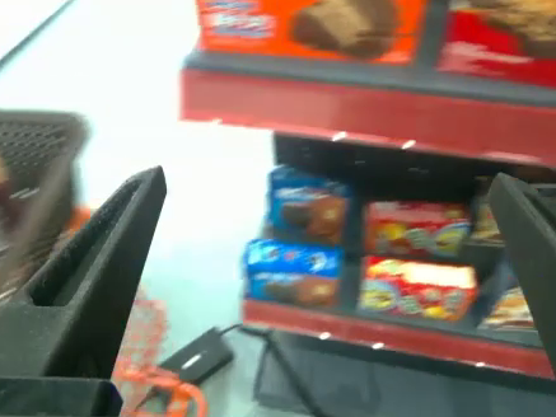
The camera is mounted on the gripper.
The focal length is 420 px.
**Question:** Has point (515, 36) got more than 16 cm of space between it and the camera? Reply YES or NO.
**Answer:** YES

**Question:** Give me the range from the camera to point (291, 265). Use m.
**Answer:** About 0.576 m

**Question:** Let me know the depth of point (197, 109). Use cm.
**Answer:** About 34.5 cm

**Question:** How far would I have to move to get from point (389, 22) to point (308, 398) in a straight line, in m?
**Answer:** About 0.810 m

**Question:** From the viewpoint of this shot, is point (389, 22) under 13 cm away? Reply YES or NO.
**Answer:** NO

